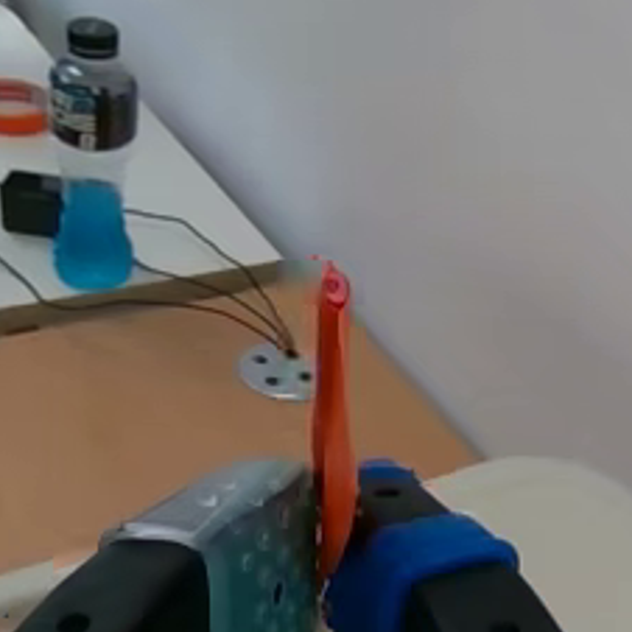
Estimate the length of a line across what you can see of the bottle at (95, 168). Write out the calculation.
Actual size ≈ 22.7 cm
Endpoints: (95, 18), (95, 289)
Size in the image = 289 - 18 = 271 px
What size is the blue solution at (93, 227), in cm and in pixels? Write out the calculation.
Actual size ≈ 9.3 cm
Endpoints: (93, 180), (93, 289)
Size in the image = 289 - 180 = 109 px
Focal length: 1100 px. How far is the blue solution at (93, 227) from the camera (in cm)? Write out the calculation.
Distance = focal length × actual size / size in the image = 1100 × 9.3 / 109 = 93.9 cm
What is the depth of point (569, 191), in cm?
73.4
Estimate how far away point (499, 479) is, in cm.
55.0
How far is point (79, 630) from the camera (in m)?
0.09
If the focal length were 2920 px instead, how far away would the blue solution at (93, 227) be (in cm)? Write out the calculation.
Distance = focal length × actual size / size in the image = 2920 × 9.3 / 109 = 249.1 cm
